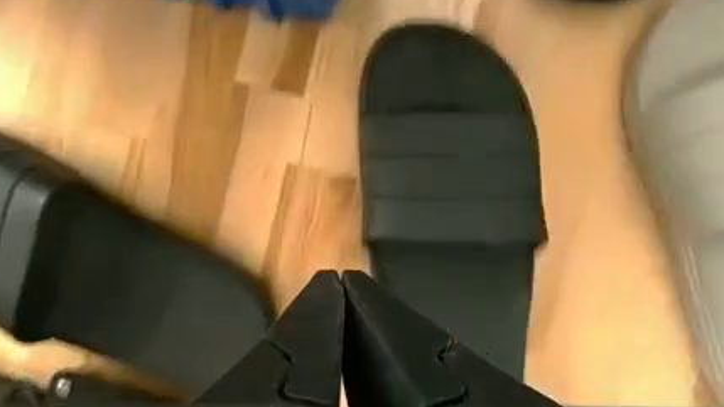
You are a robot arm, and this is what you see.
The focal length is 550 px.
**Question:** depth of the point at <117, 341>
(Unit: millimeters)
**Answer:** 309 millimeters

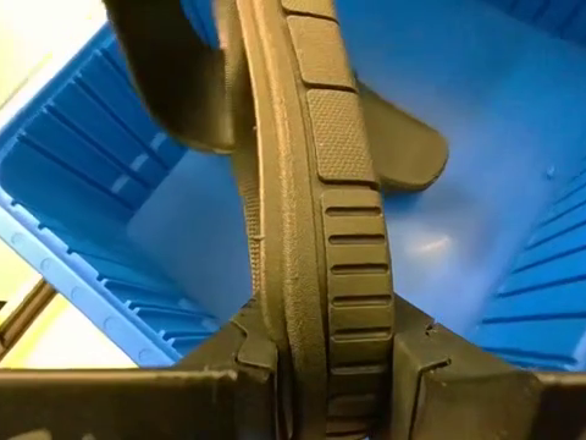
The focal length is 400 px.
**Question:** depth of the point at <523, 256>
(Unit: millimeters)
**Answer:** 421 millimeters

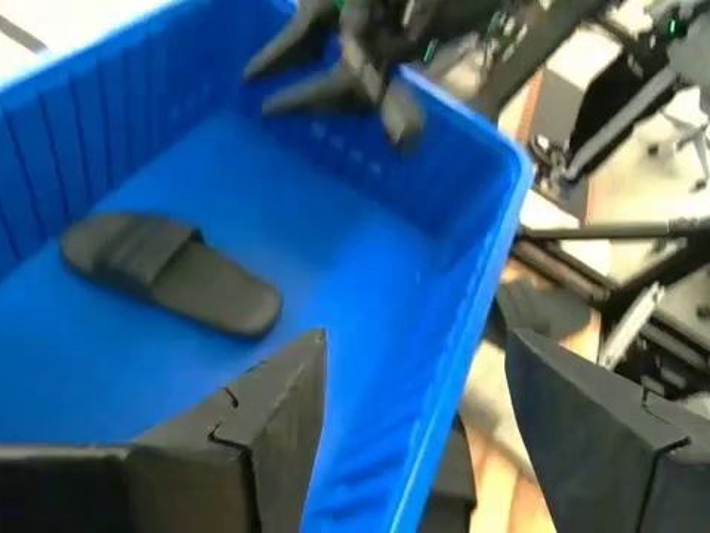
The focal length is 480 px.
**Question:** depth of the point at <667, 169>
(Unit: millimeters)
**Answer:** 2943 millimeters

